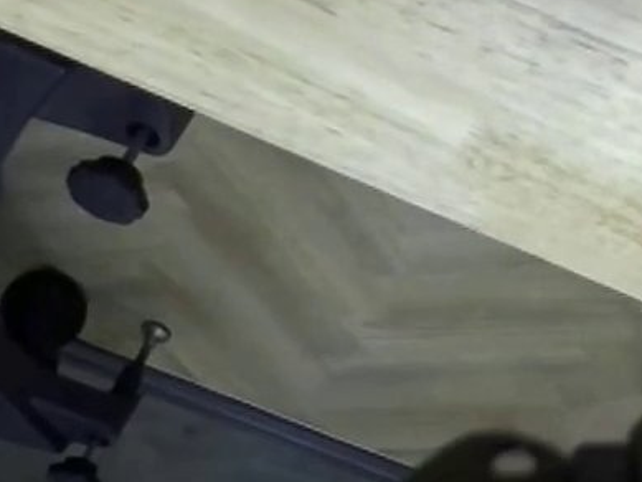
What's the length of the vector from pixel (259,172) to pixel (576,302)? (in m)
approx. 0.443 m

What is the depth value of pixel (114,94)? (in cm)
approx. 122.2 cm

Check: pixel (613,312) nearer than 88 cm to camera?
no

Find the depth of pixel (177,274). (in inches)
approx. 72.2 in

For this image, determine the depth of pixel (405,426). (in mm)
approx. 1995 mm

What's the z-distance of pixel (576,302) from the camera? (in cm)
approx. 157.2 cm

